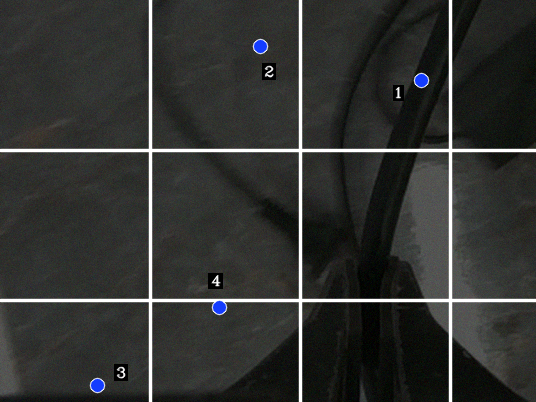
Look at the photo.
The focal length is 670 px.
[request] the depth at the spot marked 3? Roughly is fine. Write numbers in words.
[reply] three hundred ninety-two millimetres
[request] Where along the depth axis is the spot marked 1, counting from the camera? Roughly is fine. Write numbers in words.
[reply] one hundred twenty-six millimetres
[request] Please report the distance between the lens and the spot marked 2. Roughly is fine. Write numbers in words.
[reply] three hundred thirty-six millimetres
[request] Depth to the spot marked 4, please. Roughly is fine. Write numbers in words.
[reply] three hundred fifty-nine millimetres
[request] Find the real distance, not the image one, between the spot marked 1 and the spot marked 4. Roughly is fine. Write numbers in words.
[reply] two hundred fifty-two millimetres
